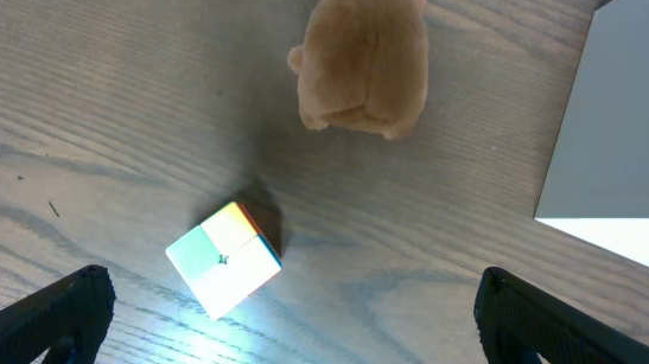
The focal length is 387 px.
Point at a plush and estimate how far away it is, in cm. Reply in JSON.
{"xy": [365, 51], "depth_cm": 22.2}
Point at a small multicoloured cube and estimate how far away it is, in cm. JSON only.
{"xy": [224, 257], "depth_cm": 22.2}
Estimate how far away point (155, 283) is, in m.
0.269
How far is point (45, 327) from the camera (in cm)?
7.4
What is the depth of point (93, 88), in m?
0.292
